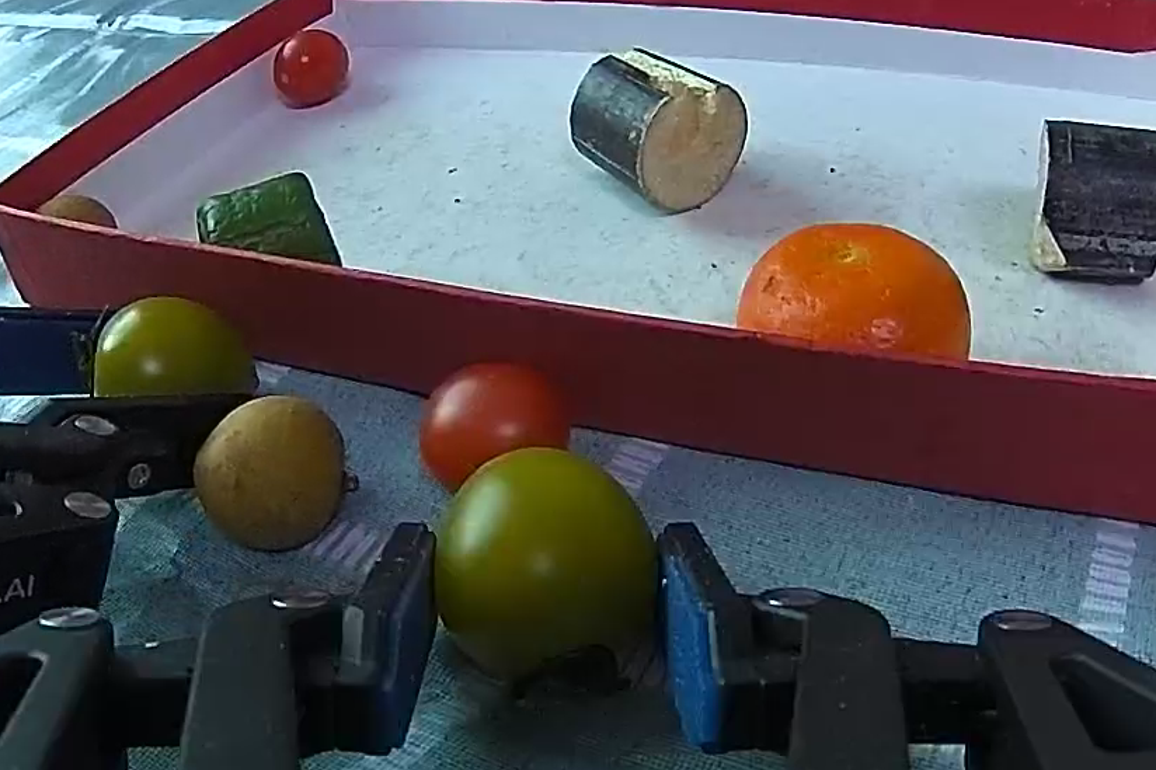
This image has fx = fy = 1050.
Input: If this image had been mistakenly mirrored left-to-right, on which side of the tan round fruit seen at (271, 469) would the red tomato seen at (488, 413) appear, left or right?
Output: left
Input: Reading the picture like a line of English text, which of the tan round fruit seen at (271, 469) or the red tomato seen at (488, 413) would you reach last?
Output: the red tomato
